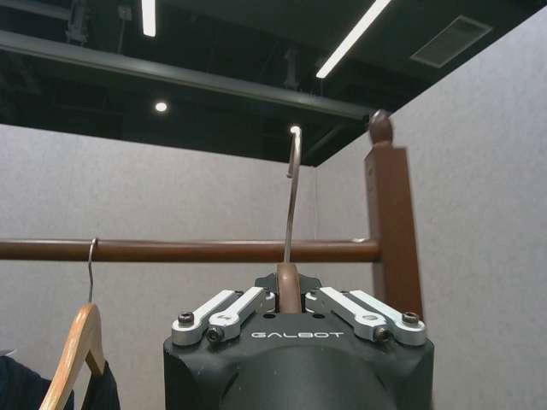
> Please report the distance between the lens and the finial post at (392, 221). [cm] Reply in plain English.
The z-distance from the camera to the finial post at (392, 221) is 33.2 cm.
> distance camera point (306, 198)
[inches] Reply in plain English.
The depth of point (306, 198) is 92.2 in.
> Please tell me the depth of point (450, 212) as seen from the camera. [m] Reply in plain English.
Measured from the camera, point (450, 212) is 1.269 m away.
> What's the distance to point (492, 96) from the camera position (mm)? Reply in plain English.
Point (492, 96) is at a depth of 1144 mm.
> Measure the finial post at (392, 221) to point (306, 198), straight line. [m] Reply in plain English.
Between the finial post at (392, 221) and point (306, 198), the distance is 2.016 m.
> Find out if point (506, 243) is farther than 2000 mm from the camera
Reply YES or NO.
NO
